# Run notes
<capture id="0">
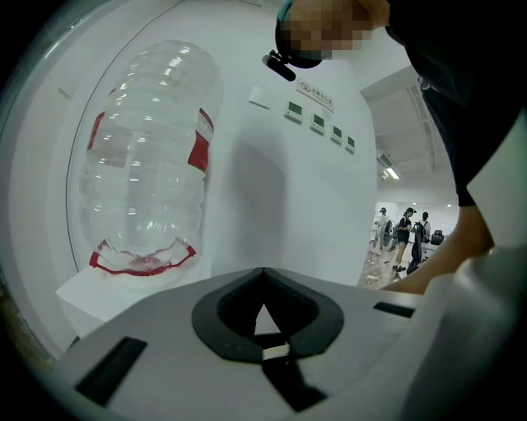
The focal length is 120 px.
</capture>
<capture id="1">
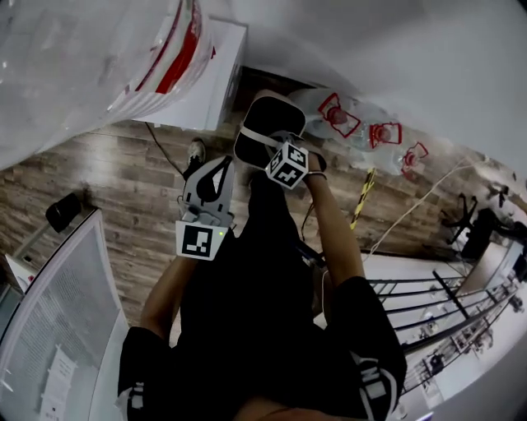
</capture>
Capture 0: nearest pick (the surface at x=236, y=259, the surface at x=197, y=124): the surface at x=197, y=124
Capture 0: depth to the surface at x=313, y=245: 51.4 cm
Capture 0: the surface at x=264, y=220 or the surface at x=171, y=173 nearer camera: the surface at x=171, y=173
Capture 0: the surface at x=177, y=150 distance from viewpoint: 14.9 cm
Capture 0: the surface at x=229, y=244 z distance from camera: 39.5 cm
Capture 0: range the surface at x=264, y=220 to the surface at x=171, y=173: 32.3 cm
